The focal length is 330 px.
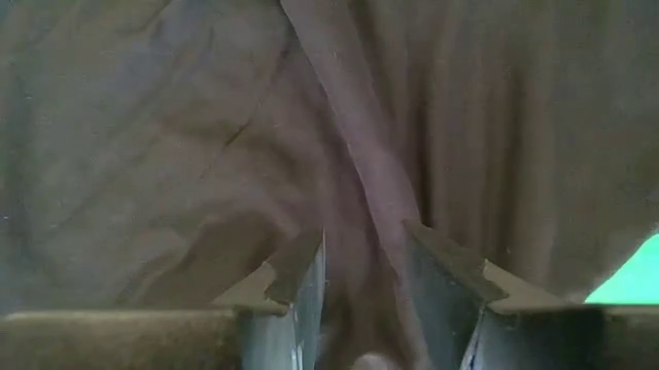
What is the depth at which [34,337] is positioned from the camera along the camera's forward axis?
3.5 centimetres

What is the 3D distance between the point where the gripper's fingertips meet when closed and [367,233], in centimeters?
6.7

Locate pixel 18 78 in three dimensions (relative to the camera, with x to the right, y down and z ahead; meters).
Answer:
(-0.173, -0.060, 0.184)

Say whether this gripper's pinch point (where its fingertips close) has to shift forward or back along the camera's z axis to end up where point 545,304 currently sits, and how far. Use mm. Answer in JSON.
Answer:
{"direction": "back", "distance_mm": 53}

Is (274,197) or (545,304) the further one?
(274,197)

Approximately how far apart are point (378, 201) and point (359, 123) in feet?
0.137

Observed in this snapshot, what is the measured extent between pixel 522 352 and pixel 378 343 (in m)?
0.134

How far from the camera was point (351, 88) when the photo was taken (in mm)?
174

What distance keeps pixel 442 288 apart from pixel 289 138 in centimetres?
12.1

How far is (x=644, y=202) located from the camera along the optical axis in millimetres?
160

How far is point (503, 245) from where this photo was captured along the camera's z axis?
163mm

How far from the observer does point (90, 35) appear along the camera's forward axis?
18.2cm

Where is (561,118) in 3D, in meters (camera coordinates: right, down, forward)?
(0.116, -0.034, 0.165)

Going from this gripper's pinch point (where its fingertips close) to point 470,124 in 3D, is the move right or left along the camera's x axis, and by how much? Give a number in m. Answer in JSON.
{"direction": "right", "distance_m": 0.062}

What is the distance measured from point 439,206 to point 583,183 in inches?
2.82

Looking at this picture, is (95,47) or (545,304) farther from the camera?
(95,47)

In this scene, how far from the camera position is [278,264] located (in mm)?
73

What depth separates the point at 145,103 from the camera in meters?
0.180

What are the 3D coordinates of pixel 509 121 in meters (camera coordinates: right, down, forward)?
(0.091, -0.033, 0.167)

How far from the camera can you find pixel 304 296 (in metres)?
0.069

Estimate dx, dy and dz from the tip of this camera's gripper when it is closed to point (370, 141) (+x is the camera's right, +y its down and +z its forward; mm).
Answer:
(11, -42, 65)

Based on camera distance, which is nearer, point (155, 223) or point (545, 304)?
point (545, 304)

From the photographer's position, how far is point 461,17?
16.9cm
